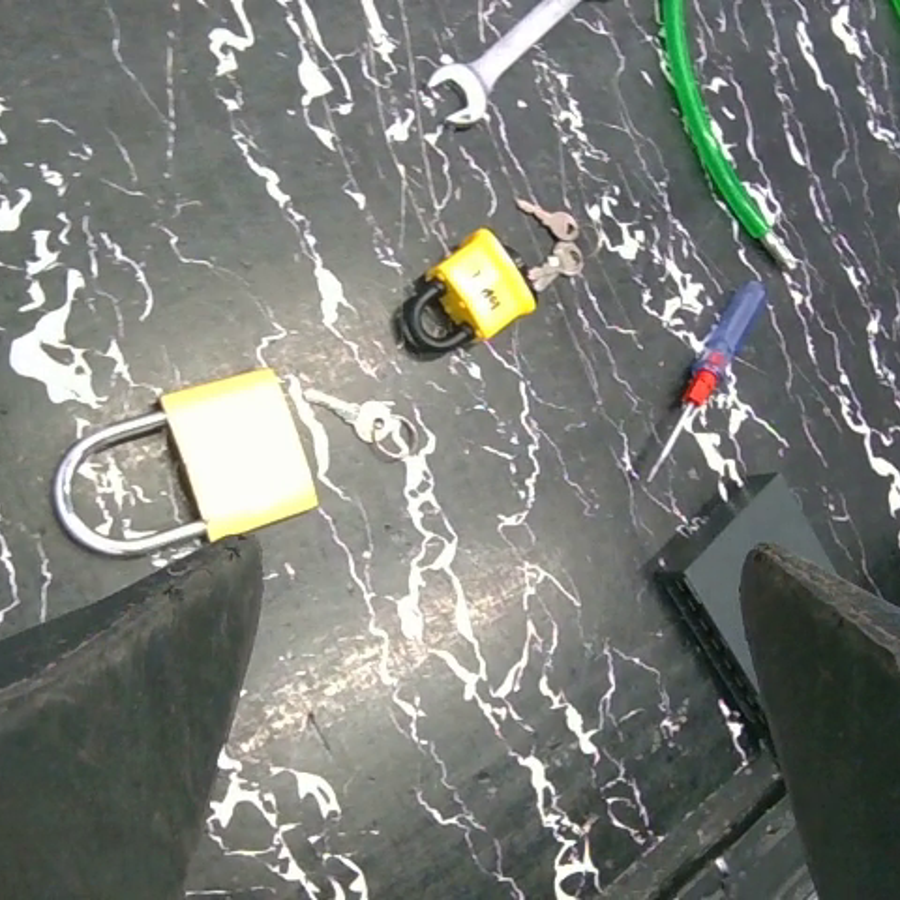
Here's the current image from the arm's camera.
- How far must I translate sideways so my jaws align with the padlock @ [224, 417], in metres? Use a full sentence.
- Centering the tool tip on the padlock @ [224, 417] calls for a sideways translation of 0.120 m left.
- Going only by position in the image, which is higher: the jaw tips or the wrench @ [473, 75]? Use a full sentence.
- In the image, the wrench @ [473, 75] appears higher than the jaw tips.
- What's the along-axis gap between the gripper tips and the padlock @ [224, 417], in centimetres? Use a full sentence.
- The fingertips would draw even with the padlock @ [224, 417] after a forward move of 15.3 cm.
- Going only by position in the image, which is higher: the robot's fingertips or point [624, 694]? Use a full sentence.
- In the image, the robot's fingertips appear higher than point [624, 694].
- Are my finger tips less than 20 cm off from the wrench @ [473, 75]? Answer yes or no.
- No
